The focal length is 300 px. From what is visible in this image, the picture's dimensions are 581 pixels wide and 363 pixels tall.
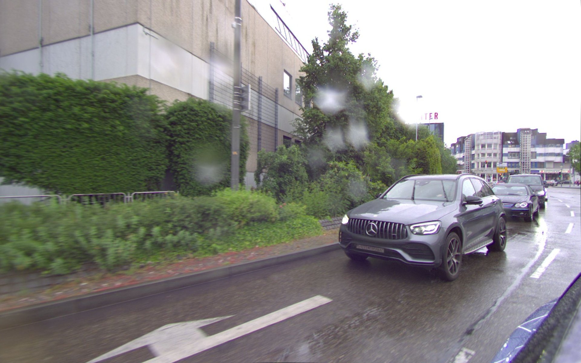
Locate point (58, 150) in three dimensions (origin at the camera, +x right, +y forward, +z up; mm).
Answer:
(-5709, 7507, 668)

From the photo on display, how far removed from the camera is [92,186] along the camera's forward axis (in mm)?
8085

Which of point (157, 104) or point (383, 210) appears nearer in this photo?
point (383, 210)

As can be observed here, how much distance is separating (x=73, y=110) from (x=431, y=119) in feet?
184

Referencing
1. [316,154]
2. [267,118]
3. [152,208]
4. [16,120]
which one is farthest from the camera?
[267,118]

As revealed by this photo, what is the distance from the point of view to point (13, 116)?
23.0 ft

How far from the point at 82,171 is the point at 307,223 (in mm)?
6046

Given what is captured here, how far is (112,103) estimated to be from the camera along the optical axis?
814 centimetres

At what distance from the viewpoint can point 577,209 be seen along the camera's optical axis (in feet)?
49.8

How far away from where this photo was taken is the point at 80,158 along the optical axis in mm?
7839

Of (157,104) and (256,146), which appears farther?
(256,146)

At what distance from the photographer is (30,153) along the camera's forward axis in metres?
7.17

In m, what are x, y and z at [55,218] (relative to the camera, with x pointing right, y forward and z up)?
(-3.48, 4.51, -0.58)

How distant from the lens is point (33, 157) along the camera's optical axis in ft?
23.7

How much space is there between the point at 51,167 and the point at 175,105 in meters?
3.80

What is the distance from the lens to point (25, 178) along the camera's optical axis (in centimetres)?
722

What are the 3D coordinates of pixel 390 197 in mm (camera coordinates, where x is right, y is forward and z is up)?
(2081, 6043, -381)

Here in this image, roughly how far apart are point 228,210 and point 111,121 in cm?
472

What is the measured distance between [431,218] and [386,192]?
2.07 metres

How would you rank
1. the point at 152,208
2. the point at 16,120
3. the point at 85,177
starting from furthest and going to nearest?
the point at 85,177
the point at 16,120
the point at 152,208

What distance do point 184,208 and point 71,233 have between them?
1.75m

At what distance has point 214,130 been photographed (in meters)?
10.3

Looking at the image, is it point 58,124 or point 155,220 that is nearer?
point 155,220
